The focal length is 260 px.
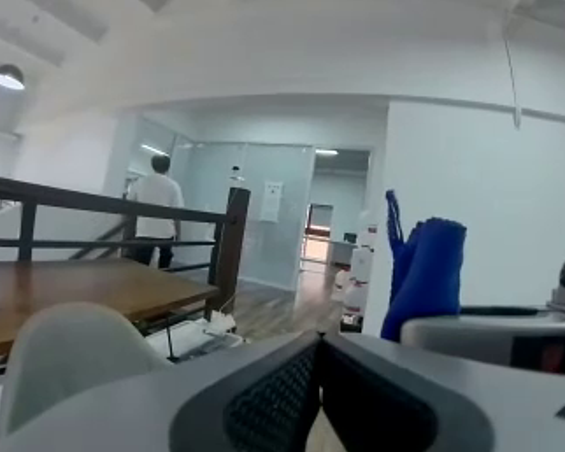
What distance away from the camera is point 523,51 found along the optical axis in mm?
1375

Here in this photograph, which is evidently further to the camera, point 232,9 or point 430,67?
point 232,9

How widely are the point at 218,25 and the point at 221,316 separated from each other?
309.1cm

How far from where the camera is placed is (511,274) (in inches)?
59.88

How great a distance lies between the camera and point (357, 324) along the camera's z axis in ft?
6.86

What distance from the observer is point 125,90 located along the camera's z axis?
9.998 ft

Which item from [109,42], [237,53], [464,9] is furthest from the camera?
[109,42]

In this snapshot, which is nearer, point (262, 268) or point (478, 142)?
point (478, 142)

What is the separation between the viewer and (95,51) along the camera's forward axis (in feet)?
11.51

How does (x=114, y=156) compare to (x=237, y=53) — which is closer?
(x=237, y=53)

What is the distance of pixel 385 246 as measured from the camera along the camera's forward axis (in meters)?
1.90

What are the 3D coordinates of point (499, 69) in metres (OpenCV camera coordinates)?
(1.678, -1.218, 1.466)

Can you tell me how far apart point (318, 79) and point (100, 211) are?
1.88 m

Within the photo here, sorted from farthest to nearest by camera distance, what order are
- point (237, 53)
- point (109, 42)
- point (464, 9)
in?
point (109, 42), point (237, 53), point (464, 9)

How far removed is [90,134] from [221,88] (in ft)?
8.00

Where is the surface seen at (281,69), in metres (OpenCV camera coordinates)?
(-0.030, -1.432, 2.188)

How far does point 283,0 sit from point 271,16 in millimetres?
243

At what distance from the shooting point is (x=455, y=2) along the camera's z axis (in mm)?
1589

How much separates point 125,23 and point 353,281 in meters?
5.03

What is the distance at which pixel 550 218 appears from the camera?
4.567 feet

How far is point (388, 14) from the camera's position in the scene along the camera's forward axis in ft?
6.00

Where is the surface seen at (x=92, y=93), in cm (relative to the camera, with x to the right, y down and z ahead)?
(-299.1, -197.1, 339.7)

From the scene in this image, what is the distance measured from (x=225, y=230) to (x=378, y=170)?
2441 mm
